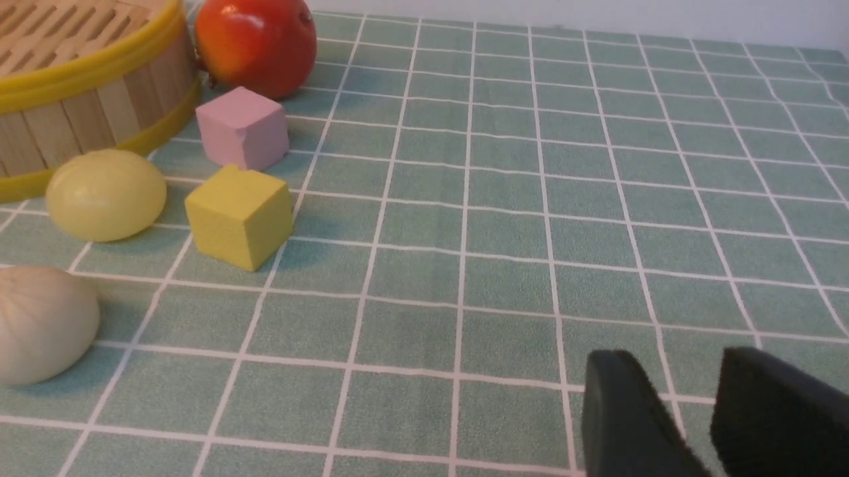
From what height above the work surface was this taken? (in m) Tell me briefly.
It's 0.222 meters up.
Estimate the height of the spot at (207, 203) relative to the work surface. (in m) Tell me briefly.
It's 0.034 meters up.
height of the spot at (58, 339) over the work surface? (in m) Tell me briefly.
Its height is 0.023 meters.
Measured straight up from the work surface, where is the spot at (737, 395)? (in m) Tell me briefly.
It's 0.132 meters up.
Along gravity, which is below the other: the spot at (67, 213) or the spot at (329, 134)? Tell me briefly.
It's the spot at (329, 134).
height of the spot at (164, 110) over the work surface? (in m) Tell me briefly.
It's 0.019 meters up.
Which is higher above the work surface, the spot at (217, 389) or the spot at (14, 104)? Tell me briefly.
The spot at (14, 104) is higher.
